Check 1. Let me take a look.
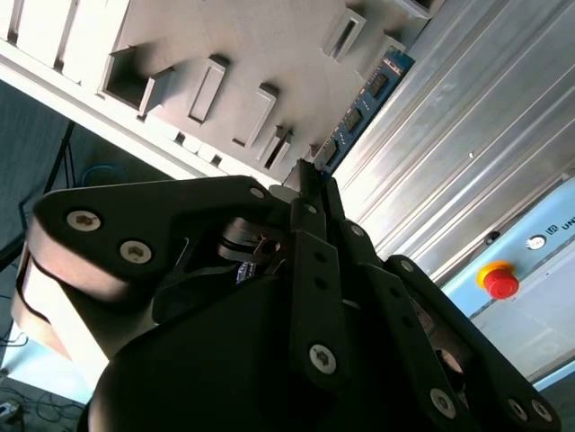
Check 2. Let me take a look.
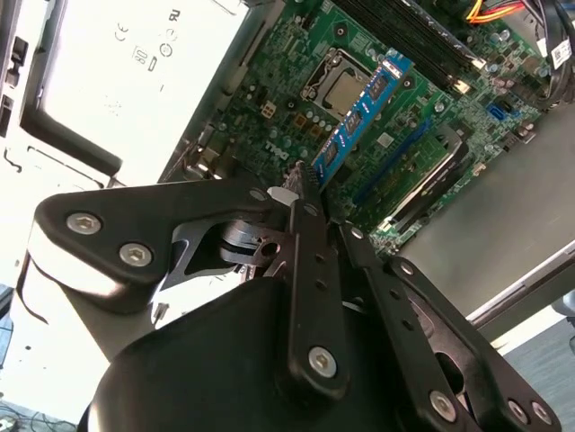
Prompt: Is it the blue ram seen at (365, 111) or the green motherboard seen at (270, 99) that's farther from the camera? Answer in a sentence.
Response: The green motherboard sits farther back.

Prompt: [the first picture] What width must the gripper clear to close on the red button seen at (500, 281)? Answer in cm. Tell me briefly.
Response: Somewhere near 3.3 centimeters.

